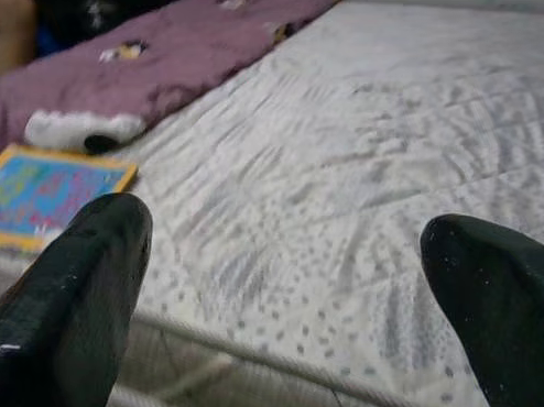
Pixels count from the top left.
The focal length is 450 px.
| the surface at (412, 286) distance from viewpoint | 15.7 inches |
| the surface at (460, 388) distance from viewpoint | 12.6 inches |
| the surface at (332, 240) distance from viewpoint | 17.8 inches |
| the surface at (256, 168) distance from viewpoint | 22.5 inches |
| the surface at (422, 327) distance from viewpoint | 14.3 inches |
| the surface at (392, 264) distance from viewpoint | 16.6 inches |
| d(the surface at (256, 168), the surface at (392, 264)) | 8.8 inches |
